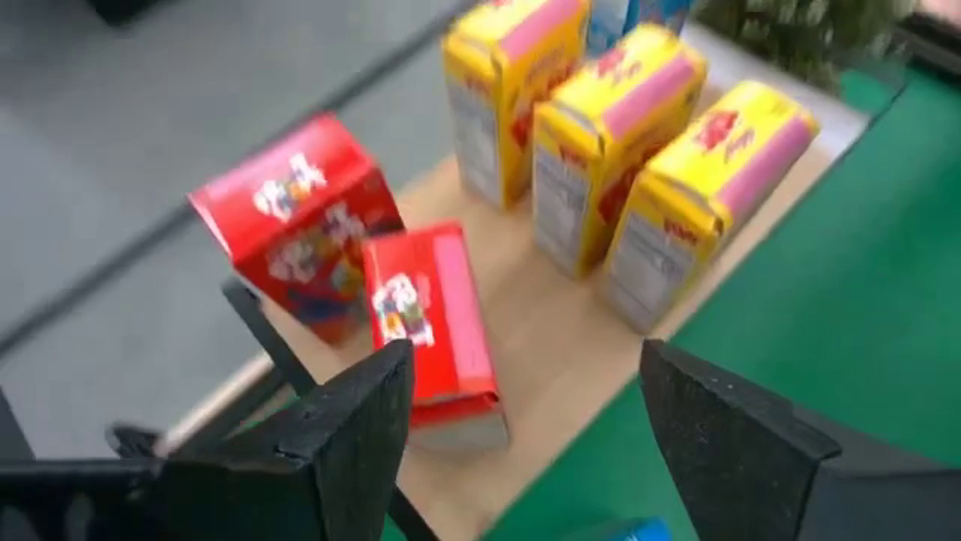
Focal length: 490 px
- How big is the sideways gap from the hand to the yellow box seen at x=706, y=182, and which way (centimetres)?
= right by 7.3
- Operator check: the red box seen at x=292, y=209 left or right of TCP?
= left
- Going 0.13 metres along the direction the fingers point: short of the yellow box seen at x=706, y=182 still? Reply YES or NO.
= NO
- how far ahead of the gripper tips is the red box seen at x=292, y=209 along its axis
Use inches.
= 3.8
